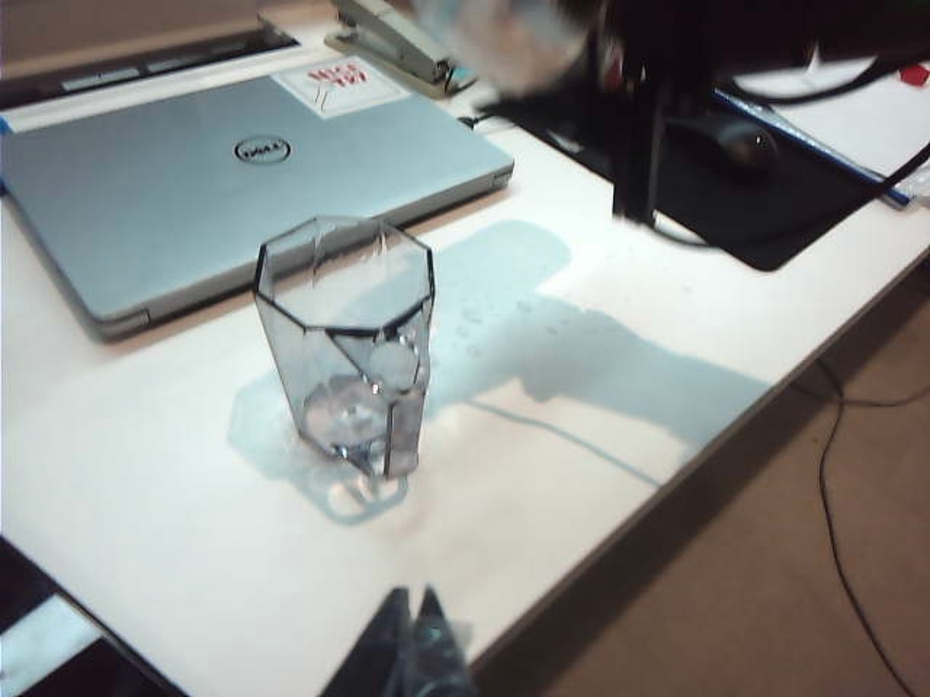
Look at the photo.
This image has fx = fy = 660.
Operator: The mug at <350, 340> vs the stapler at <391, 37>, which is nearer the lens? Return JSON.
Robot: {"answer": "mug"}
